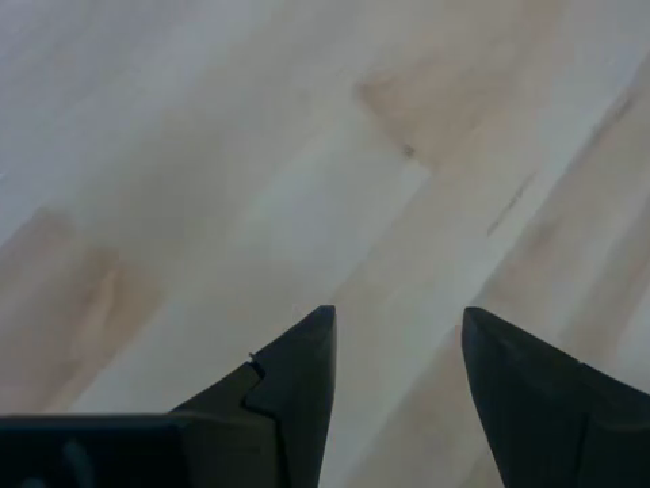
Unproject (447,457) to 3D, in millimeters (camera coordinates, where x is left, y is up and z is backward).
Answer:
(-49, -85, -170)

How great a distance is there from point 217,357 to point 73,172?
71 mm

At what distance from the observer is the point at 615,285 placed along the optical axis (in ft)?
0.612

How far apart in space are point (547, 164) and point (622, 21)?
0.078 metres

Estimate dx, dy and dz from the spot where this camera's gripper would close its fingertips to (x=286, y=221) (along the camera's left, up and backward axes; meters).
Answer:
(0.032, 0.028, -0.044)

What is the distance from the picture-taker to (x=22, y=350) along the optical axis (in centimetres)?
13.5

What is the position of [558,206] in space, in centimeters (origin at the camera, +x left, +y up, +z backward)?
(-9.9, 1.6, -17.8)

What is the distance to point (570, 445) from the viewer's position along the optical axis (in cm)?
5.8

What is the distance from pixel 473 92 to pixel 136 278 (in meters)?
0.138

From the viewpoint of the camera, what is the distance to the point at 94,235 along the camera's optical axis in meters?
0.138

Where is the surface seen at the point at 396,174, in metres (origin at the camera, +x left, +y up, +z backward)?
(-0.027, 0.026, -0.161)

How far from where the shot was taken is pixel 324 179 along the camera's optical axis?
0.154m

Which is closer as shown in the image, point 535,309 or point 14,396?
point 14,396

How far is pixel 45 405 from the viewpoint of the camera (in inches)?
5.37

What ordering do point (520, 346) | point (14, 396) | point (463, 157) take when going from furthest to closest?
point (463, 157), point (14, 396), point (520, 346)

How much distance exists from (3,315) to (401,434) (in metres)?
0.136

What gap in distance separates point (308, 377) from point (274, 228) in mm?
83

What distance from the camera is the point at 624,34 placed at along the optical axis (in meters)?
0.186

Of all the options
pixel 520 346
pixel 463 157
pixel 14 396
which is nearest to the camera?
pixel 520 346

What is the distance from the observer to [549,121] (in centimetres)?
17.6

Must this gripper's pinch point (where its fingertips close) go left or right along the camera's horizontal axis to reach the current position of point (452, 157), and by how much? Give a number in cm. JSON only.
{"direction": "right", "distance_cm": 3.0}

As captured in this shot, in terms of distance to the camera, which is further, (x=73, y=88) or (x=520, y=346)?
(x=73, y=88)

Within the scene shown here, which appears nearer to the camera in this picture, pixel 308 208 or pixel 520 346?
pixel 520 346

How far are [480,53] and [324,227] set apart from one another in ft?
0.305

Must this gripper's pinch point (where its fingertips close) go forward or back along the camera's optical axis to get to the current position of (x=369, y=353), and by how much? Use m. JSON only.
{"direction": "forward", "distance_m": 0.052}

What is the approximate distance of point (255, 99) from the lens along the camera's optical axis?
5.83 inches

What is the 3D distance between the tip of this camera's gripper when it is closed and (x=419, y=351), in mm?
63
